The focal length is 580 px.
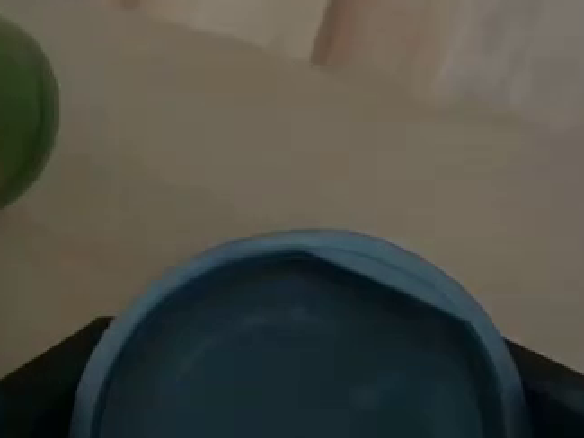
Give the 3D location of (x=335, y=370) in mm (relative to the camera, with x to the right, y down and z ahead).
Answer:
(6, 23, 87)

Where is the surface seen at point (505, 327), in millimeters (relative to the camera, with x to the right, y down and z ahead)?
(61, 31, 172)

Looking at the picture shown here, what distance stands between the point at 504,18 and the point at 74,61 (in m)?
0.151

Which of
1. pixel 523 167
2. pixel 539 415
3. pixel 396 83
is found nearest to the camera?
pixel 539 415

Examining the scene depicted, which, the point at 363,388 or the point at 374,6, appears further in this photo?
the point at 374,6

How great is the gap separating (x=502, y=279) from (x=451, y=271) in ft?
0.046

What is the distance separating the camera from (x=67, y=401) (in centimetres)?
7.1

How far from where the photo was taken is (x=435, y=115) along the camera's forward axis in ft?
0.576

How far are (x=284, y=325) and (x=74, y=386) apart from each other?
31 millimetres

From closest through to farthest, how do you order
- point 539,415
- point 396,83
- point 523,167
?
1. point 539,415
2. point 523,167
3. point 396,83

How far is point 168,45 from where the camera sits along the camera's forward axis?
18.0cm

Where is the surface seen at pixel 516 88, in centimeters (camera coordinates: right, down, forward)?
(8.0, -4.6, 21.9)

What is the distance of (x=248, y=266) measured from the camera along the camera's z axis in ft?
0.280

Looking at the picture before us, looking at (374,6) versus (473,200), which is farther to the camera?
(374,6)

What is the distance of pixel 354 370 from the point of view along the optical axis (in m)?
0.087

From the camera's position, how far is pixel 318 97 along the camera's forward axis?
0.177m

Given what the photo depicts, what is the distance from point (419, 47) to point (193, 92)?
0.298 ft

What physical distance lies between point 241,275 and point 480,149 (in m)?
0.111

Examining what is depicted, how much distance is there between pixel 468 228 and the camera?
17.3 centimetres

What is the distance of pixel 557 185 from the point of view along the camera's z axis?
17.3 cm

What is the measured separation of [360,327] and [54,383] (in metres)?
0.044

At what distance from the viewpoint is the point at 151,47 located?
0.180 metres
